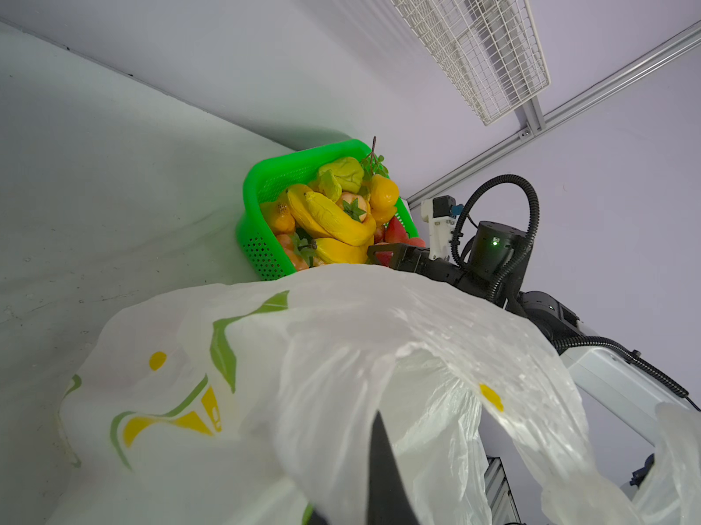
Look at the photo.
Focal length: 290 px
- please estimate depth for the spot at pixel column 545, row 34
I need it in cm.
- 48.9 cm
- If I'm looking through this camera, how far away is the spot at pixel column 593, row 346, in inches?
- 12.9 in
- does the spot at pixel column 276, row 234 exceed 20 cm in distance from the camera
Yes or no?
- Yes
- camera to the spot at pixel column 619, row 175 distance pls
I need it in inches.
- 25.1 in
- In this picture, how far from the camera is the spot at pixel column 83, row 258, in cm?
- 29.2 cm
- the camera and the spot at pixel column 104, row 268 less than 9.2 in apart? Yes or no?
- No
